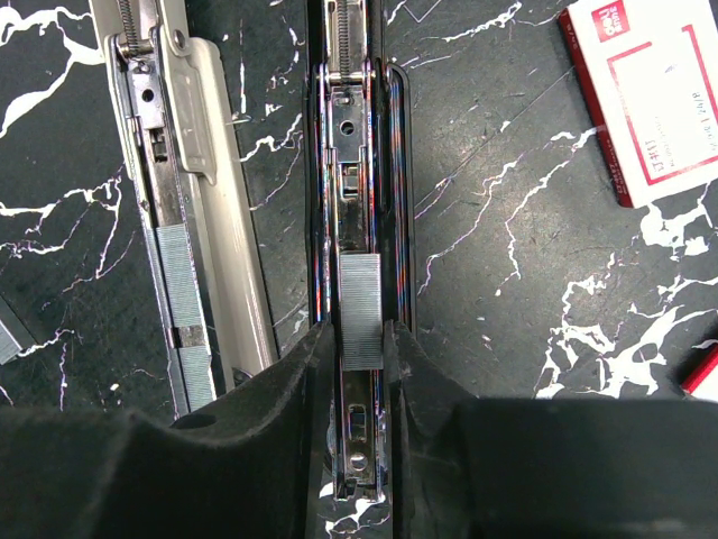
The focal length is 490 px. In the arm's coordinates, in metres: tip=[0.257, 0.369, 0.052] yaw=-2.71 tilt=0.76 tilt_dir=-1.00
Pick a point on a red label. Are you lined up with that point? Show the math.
Red label: at (610, 21)
Spot straight below the gripper: (356, 332)
Offset right in the picture ≈ 0.077 m
Offset up in the picture ≈ 0.096 m
Picture right, in the arm's axes = (cos(yaw), sin(yaw)) = (cos(-2.71), sin(-2.71)) = (-0.908, -0.418)
Picture up, in the arm's axes = (-sin(yaw), cos(yaw)) = (0.418, -0.908)
Move = offset right × picture right + offset up × picture up = 0.077 × (-0.908, -0.418) + 0.096 × (0.418, -0.908) = (-0.030, -0.119) m
New position = tip + move = (0.257, 0.369) + (-0.030, -0.119) = (0.227, 0.250) m
Length of the move = √((-0.030)² + (-0.119)²) = 0.123 m
Lined up (within 0.02 m)? 0.123 ≥ 0.02, so no
